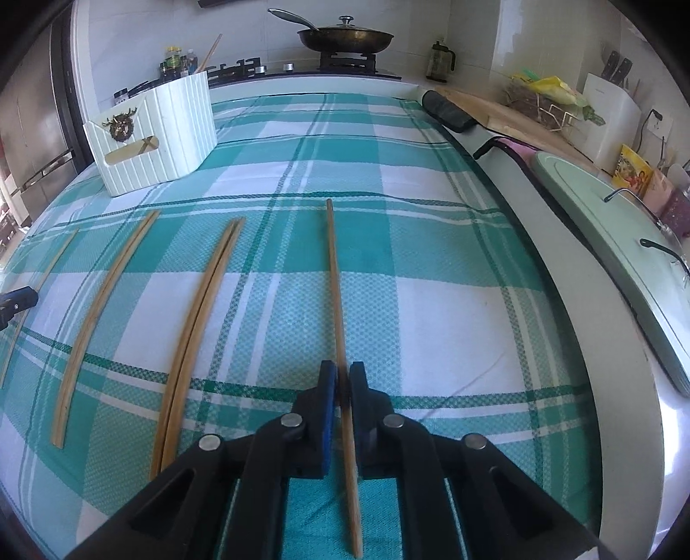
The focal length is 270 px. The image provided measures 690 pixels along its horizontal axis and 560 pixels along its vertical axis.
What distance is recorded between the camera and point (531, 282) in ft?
0.533

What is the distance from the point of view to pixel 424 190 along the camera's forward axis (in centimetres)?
23.3

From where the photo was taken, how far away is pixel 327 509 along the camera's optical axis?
87 millimetres

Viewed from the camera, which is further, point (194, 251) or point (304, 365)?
point (194, 251)

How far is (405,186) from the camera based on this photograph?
0.771ft

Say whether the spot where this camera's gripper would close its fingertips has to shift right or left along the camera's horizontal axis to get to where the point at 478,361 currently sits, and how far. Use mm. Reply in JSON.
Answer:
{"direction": "right", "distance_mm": 75}

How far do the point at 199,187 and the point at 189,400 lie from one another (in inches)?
8.77

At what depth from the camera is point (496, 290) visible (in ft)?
0.522

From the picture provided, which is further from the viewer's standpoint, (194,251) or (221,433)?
(194,251)

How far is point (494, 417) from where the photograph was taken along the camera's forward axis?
4.31 inches

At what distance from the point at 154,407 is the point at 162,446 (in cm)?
2.3

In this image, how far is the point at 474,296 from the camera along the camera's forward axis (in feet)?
0.513

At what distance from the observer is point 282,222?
19.6cm

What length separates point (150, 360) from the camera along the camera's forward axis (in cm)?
12.4

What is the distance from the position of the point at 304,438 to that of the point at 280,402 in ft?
0.170

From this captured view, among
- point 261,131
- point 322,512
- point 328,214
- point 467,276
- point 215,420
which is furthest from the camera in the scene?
point 261,131

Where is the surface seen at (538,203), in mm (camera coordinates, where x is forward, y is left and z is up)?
(156, -156, 75)

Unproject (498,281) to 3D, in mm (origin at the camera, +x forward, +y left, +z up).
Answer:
(164, -112, 12)

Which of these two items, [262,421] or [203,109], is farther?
[203,109]

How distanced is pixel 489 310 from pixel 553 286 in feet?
0.249

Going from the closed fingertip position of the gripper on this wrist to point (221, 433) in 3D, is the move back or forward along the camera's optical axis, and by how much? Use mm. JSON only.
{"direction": "back", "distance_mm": 24}

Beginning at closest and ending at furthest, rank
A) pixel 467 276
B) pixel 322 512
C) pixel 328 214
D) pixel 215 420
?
pixel 322 512 < pixel 215 420 < pixel 467 276 < pixel 328 214

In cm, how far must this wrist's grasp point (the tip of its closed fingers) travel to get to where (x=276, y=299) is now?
5.8

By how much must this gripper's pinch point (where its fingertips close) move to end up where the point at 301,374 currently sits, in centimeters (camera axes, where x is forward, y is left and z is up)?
(-0.3, 2.1, -0.1)

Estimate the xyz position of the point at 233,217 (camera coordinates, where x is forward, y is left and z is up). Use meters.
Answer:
(0.201, 0.089, 0.067)

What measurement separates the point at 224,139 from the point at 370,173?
253 millimetres

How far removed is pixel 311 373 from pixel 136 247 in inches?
7.48
